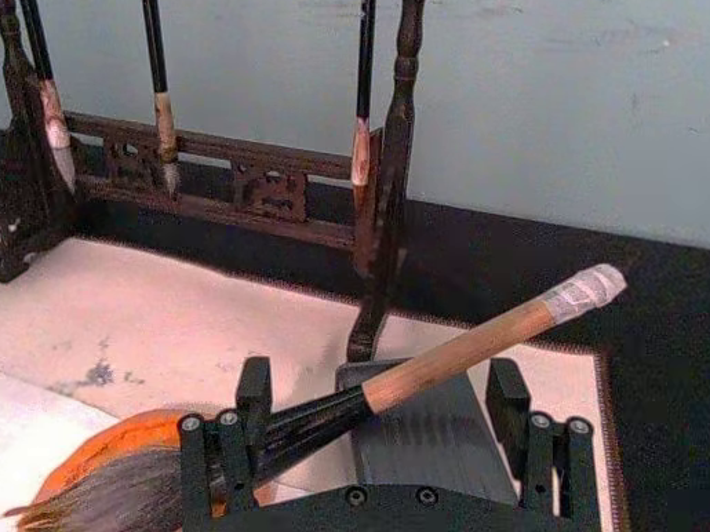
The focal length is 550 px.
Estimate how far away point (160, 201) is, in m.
0.348
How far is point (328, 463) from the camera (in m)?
0.257
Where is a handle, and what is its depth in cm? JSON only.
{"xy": [596, 285], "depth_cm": 21.6}
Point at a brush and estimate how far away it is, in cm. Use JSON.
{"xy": [117, 485], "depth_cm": 21.4}
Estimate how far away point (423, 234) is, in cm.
43.7
